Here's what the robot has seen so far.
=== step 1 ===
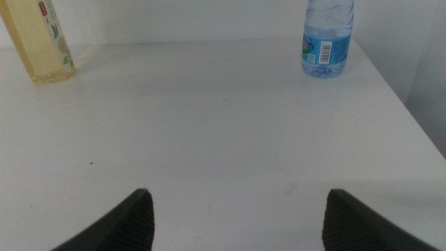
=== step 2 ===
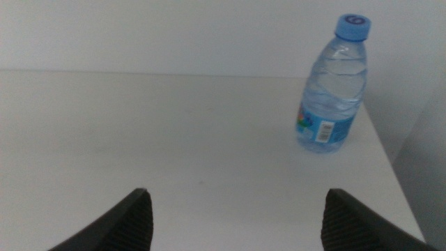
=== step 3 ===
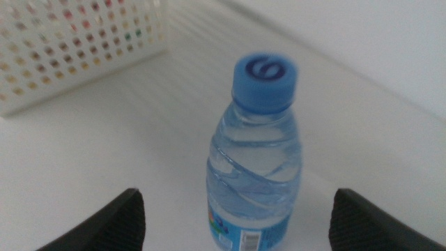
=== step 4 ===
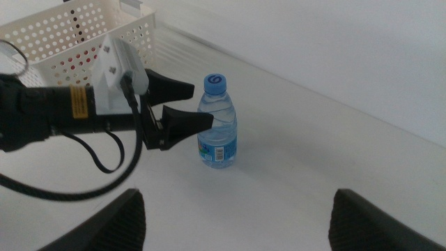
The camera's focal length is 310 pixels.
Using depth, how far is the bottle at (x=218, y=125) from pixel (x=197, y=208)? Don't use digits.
five inches
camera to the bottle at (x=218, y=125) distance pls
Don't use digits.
eighteen inches
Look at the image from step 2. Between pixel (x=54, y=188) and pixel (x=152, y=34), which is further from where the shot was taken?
pixel (x=152, y=34)
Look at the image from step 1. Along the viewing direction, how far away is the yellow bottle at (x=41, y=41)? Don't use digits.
eighteen inches
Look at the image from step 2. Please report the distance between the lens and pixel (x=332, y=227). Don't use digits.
four inches
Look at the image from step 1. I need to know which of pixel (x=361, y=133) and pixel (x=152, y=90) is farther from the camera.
pixel (x=152, y=90)
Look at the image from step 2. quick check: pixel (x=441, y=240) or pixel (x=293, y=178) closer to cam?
pixel (x=293, y=178)
